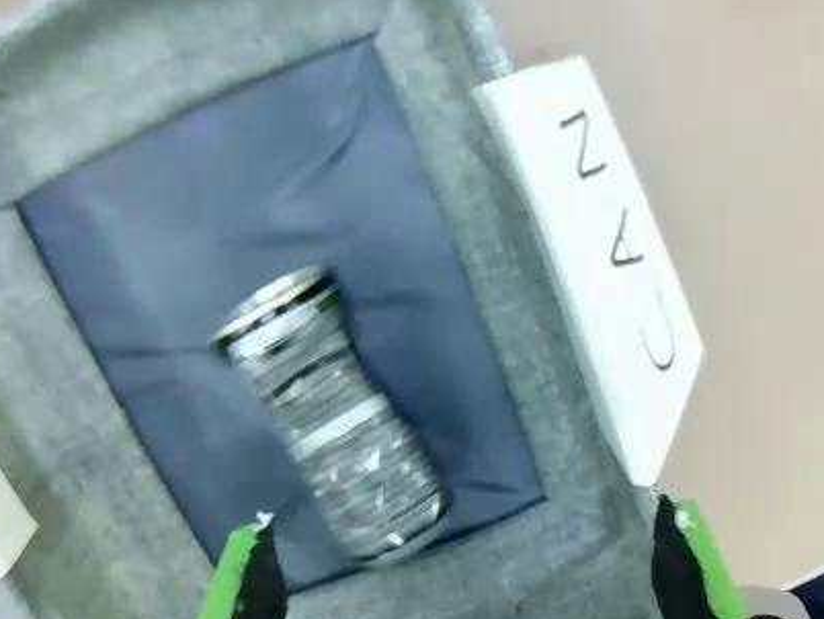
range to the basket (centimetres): 18.8
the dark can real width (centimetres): 4.2
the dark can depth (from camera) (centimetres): 27.1
